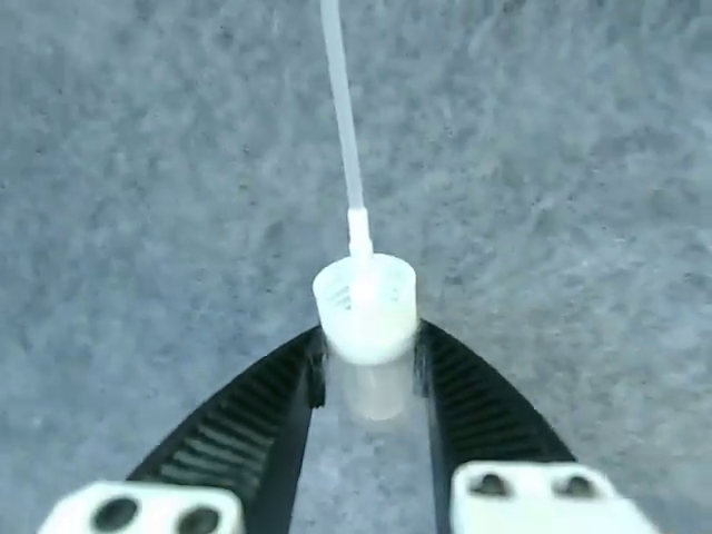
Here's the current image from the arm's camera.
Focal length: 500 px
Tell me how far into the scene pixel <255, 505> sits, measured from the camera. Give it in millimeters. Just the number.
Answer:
77
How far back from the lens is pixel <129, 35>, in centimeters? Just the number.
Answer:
15.1
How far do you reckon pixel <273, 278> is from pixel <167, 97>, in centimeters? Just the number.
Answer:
6.5
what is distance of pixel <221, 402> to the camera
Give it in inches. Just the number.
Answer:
3.9
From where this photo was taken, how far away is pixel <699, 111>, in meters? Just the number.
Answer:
0.130
